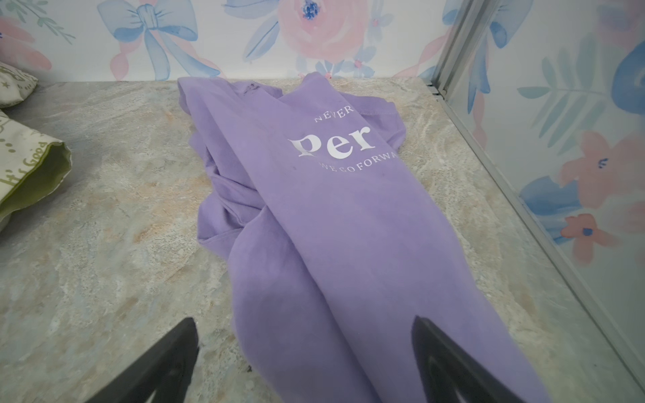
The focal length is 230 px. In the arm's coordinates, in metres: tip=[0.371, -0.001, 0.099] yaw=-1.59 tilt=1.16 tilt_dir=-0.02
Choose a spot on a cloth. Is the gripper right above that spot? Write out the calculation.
Cloth: at (334, 237)
Where the gripper would land: (302, 347)
Error right in the image ≈ 0.022 m
Error up in the image ≈ 0.059 m
Image right, in the arm's axes = (cos(yaw), sin(yaw)) = (cos(-1.59), sin(-1.59)) = (-0.019, -1.000)
Image up, in the arm's axes = (-sin(yaw), cos(yaw)) = (1.000, -0.019)
Move = error right · image right + error up · image up = 0.022 · (-0.019, -1.000) + 0.059 · (1.000, -0.019) = (0.059, -0.023) m
New position = tip + move = (0.371, -0.001) + (0.059, -0.023) = (0.430, -0.024) m
Length of the move = √(0.059² + (-0.023)²) = 0.063 m
Lined up (within 0.02 m)? 0.063 ≥ 0.02, so no
